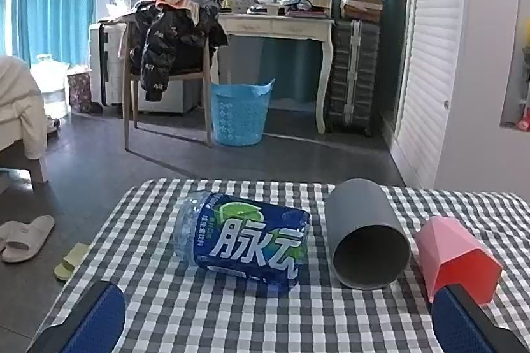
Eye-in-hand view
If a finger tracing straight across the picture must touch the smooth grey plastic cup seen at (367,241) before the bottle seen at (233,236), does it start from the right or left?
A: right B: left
A
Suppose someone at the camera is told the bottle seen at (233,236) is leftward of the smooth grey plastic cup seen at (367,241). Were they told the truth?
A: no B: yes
B
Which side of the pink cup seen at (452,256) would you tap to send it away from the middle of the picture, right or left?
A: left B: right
A
